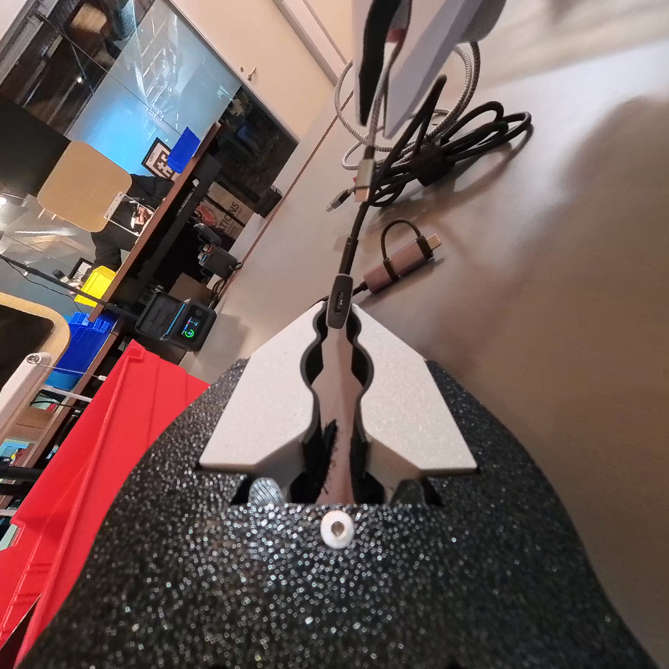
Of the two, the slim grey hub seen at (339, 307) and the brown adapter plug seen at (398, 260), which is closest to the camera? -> the slim grey hub
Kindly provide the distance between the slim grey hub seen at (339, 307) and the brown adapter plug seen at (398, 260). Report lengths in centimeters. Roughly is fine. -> around 10 centimeters
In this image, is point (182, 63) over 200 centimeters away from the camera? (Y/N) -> Y
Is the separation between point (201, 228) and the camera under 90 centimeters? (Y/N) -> Y
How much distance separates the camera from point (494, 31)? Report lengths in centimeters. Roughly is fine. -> around 26 centimeters
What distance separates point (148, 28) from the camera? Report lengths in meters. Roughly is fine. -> around 2.79 meters
